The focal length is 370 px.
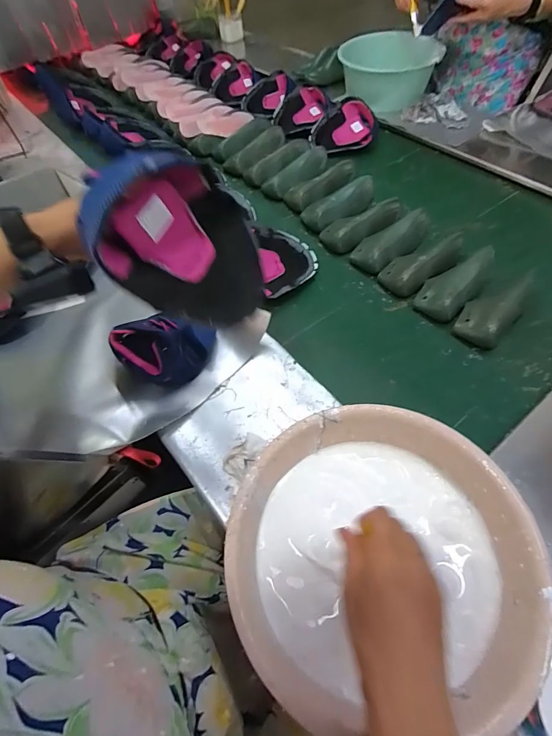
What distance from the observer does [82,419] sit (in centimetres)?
57.2

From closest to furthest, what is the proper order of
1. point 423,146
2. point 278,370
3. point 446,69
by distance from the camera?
point 278,370 < point 423,146 < point 446,69

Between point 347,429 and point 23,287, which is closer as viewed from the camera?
point 23,287

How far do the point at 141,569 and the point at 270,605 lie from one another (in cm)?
15.7

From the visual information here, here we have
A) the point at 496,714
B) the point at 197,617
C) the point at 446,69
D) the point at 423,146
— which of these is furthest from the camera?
the point at 446,69

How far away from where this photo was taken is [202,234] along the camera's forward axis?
0.40 m

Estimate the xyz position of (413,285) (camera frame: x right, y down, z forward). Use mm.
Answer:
(278, -167, 752)

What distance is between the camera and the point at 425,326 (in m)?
0.72

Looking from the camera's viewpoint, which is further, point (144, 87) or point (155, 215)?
point (144, 87)

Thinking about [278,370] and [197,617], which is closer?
[197,617]

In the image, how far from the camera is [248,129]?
1103 millimetres

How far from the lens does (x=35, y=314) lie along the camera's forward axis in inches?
28.90

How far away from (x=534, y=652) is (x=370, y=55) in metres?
1.53

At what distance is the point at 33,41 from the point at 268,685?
2141 mm

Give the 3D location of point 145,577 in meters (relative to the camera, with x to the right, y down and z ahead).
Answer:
(-0.150, 0.241, 0.427)

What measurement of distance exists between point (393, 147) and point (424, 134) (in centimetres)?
14.0

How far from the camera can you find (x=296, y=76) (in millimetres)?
1363

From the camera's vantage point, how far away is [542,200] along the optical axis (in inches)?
36.17

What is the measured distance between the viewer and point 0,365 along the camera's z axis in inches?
25.80

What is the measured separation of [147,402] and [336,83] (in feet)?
4.41

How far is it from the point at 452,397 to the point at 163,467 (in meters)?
0.51

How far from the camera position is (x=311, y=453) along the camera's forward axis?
0.48 m

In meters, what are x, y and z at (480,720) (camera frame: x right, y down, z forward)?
(0.169, 0.291, 0.307)
